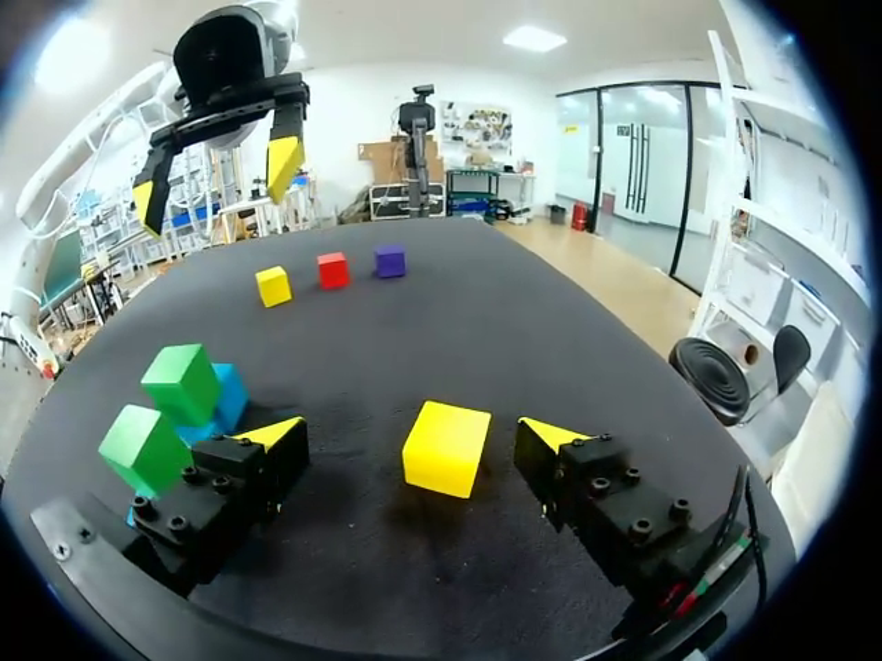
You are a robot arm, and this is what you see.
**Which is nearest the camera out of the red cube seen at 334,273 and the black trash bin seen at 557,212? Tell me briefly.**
The red cube, it seems.

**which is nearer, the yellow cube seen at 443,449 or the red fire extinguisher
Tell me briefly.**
The yellow cube.

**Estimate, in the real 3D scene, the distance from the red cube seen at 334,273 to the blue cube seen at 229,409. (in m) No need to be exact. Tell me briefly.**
Close to 0.19 m.

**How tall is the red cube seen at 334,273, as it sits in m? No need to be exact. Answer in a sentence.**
It's 0.03 m tall.

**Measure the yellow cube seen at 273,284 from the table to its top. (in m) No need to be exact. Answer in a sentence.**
Its top is 0.03 m up.

